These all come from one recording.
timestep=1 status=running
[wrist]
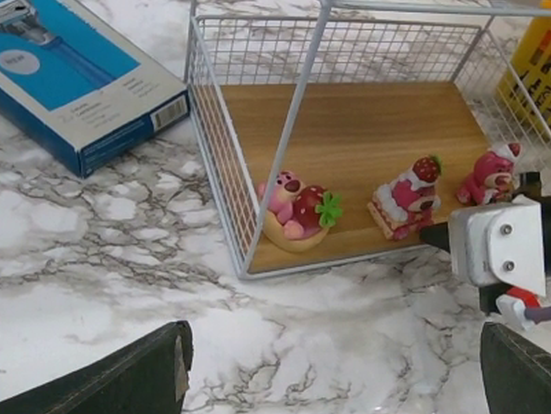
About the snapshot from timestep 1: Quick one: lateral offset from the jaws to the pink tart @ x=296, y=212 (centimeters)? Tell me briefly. About 3.8 cm to the left, I think.
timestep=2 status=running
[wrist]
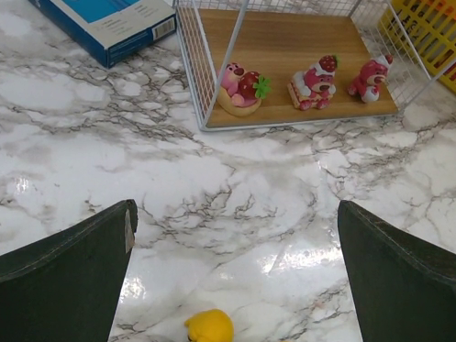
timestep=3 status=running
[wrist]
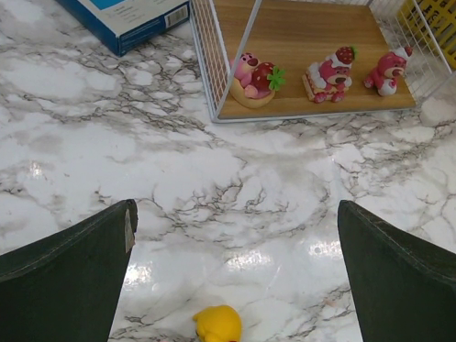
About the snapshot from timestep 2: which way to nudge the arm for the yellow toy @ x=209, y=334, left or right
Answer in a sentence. Pretty sure it's left.
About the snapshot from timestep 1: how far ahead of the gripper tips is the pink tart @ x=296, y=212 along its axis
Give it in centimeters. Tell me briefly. Around 20.3 cm forward.
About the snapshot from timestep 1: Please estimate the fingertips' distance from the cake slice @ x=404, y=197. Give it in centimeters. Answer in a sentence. I estimate 29.6 cm.
